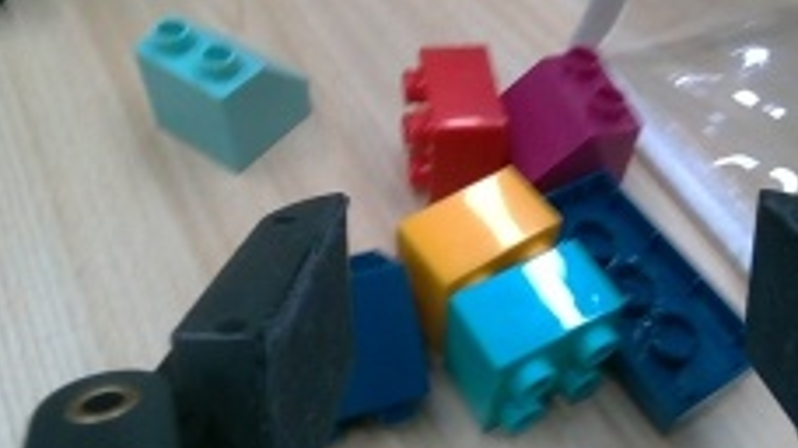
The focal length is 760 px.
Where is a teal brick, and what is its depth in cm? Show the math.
Position in the image: (222, 92)
Opposite edges: (136, 54), (285, 132)
Apparent size = sqrt((285 - 136)^2 + (132 - 54)^2) = 168 px
Actual size ≈ 4.3 cm
Depth = focal length * actual size / apparent size = 760 * 4.3 / 168 = 19.5 cm
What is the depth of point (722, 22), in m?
0.28
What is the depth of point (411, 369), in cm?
16.0
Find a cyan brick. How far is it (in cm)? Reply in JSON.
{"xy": [537, 334], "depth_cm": 15.2}
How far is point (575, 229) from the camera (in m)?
0.20
